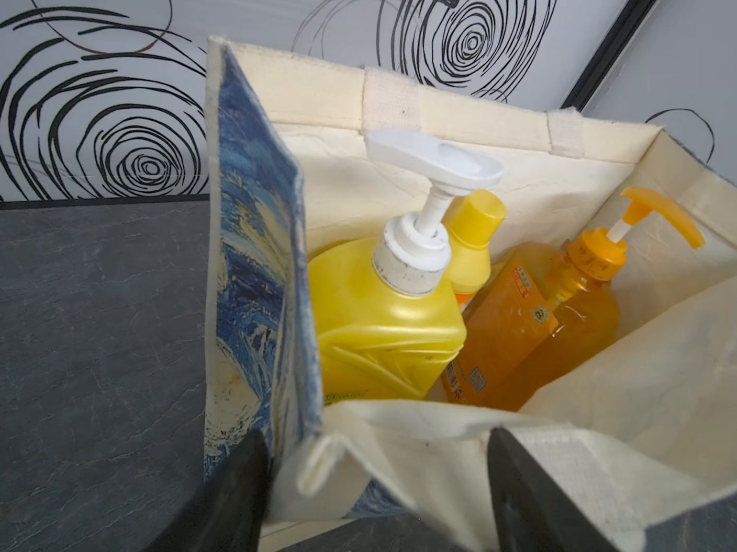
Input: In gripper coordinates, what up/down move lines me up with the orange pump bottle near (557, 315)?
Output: down: 7.9 centimetres
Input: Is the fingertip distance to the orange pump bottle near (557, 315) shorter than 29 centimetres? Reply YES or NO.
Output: YES
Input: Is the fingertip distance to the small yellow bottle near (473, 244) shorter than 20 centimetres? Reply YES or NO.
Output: YES
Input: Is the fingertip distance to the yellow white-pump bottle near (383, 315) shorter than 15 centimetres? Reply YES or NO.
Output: YES
